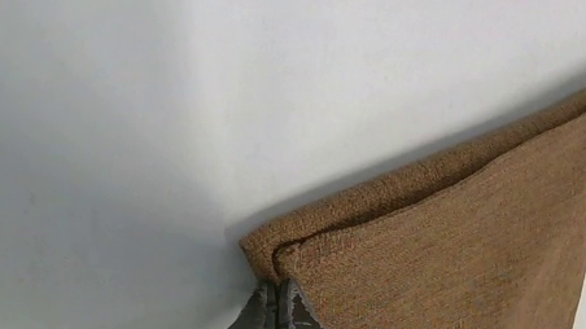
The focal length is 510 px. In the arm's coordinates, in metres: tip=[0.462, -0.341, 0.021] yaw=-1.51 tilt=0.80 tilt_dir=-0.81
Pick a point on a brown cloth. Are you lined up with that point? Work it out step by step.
Brown cloth: pixel (441, 268)
Where the gripper would land, going straight down: (264, 282)
Offset right in the picture ≈ 0.080 m
Offset up in the picture ≈ -0.018 m (measured parallel to the ground, though from here the point appears above the landing spot)
Picture right, in the arm's axes = (cos(yaw), sin(yaw)) = (cos(-1.51), sin(-1.51)) = (0.061, -0.998)
Picture up, in the arm's axes = (-sin(yaw), cos(yaw)) = (0.998, 0.061)
Move = offset right · picture right + offset up · picture up = 0.080 · (0.061, -0.998) + (-0.018) · (0.998, 0.061) = (-0.013, -0.081) m
Target = tip + move = (0.462, -0.341) + (-0.013, -0.081) = (0.449, -0.422) m
Length of the move = √((-0.013)² + (-0.081)²) = 0.082 m
Lined up (within 0.02 m)? 0.082 ≥ 0.02, so no
